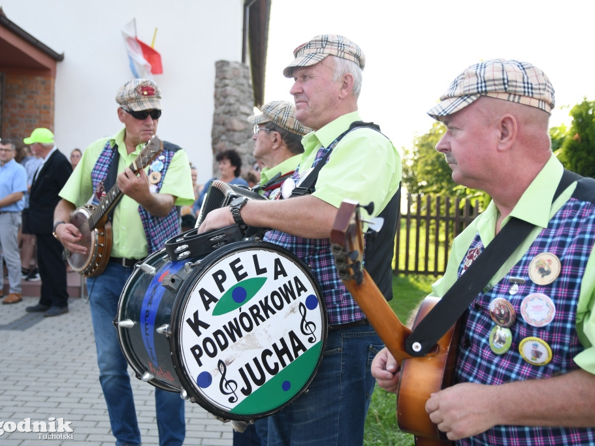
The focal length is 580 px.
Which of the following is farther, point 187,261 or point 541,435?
point 187,261

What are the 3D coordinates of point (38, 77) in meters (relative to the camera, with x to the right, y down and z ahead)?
(-5.07, -2.85, 11.33)

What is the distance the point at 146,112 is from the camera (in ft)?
11.8

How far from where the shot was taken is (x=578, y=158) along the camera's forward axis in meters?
6.39

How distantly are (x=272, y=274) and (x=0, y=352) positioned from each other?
5.07 metres

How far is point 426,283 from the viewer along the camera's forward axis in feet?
37.8

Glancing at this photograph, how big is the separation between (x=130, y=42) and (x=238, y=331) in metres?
10.6

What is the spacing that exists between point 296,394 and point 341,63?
1.26m

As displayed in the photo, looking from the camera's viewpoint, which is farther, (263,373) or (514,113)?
(263,373)

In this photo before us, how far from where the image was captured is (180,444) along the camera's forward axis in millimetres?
3443

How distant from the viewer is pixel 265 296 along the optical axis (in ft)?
6.81

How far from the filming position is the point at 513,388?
1.44 meters

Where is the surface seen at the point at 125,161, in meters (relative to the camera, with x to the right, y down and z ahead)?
(-1.08, -0.39, 3.65)

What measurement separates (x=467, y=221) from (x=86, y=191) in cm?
986

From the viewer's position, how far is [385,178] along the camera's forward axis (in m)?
2.09

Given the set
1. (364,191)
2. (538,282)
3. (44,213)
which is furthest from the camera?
(44,213)

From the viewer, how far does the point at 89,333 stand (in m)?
6.86

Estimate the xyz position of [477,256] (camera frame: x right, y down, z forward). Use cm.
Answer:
(52, 10, 167)

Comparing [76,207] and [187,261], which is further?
[76,207]

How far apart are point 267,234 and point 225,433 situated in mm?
2499

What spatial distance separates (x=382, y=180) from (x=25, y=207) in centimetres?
856

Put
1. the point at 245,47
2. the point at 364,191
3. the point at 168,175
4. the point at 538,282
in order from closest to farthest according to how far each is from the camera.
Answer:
the point at 538,282 → the point at 364,191 → the point at 168,175 → the point at 245,47

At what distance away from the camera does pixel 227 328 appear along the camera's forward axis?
202 cm
